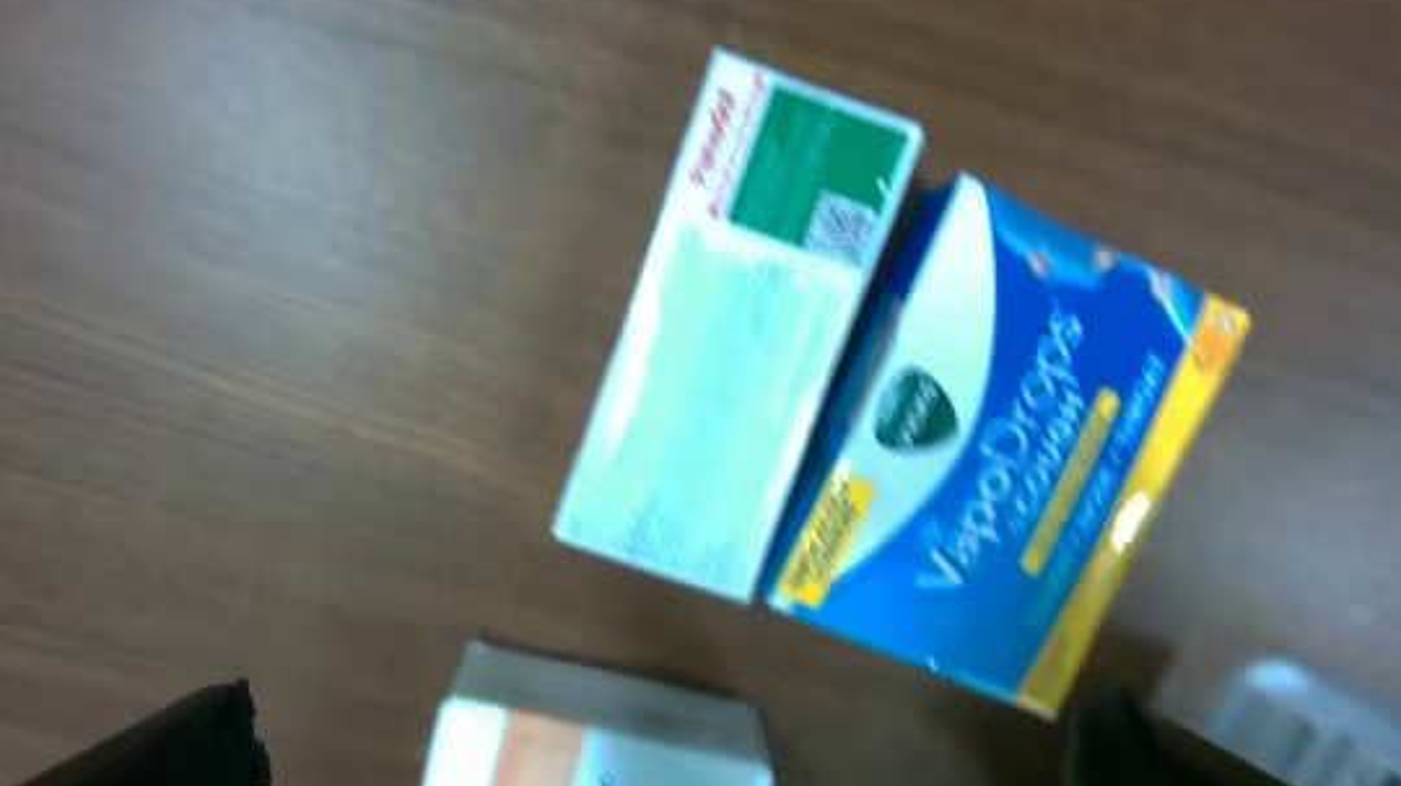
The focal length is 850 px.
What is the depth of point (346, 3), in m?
0.209
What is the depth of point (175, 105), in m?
0.209
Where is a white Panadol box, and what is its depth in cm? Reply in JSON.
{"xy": [800, 156], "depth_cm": 19.4}
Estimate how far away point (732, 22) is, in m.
0.214
